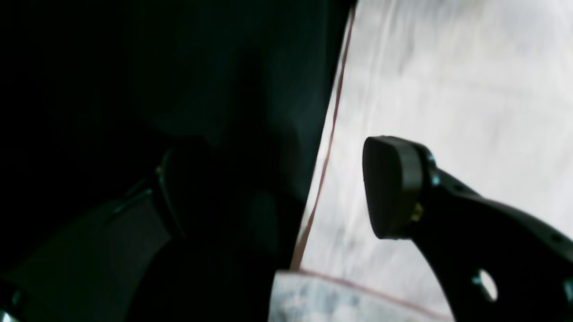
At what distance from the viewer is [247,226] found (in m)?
0.189

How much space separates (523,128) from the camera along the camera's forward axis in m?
0.158

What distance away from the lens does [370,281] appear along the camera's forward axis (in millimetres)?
173

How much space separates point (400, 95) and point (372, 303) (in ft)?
0.485

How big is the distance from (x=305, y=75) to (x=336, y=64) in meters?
0.025

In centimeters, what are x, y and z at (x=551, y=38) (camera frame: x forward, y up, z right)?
(15.6, 8.3, 17.2)

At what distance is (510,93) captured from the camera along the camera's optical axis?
0.523 ft

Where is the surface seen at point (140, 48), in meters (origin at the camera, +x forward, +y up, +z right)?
(0.173, 0.082, -0.108)

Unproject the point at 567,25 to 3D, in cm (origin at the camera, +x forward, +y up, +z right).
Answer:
(15.5, 9.1, 18.3)

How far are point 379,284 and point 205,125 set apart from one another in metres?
0.170

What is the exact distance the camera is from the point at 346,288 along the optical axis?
0.565 ft

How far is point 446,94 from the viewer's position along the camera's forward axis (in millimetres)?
167

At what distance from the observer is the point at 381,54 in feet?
0.573

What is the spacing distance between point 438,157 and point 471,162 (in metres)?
0.021

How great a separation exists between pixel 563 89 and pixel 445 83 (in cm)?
7.3

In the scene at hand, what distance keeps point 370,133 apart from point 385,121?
0.043 ft

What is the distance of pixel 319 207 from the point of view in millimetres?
180

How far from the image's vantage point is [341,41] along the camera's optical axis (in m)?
0.178
